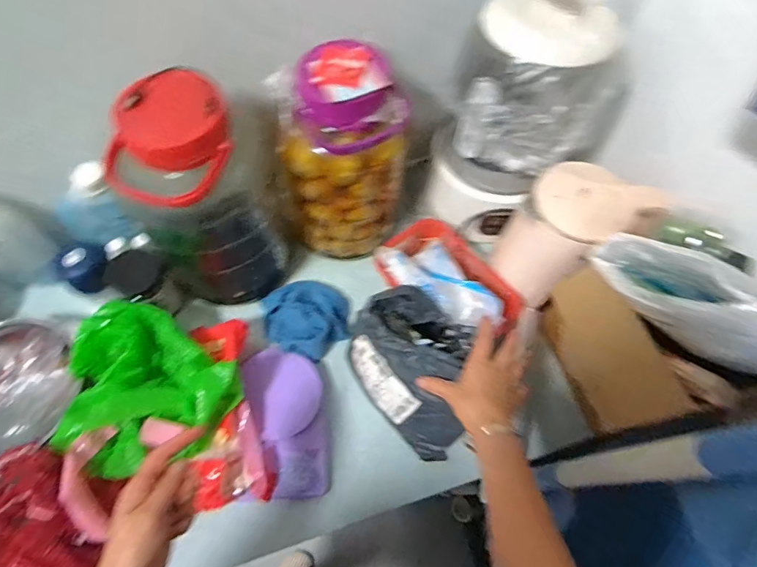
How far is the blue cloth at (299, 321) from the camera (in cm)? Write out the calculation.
Endpoints: (261, 307), (349, 307)
True size ≈ 15.1 cm
Apparent size = 349 − 261 = 88 px
Focal length ≈ 440 px
Distance from the camera = focal length × true size ÷ apparent size = 440 × 15.1 ÷ 88 = 75.5 cm
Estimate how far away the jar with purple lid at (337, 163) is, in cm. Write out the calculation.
Endpoints: (330, 40), (364, 255)
True size ≈ 33.7 cm
Apparent size = √((364 − 330)² + (255 − 40)²) = 218 px
Distance from the camera = focal length × true size ÷ apparent size = 440 × 33.7 ÷ 218 = 68.0 cm
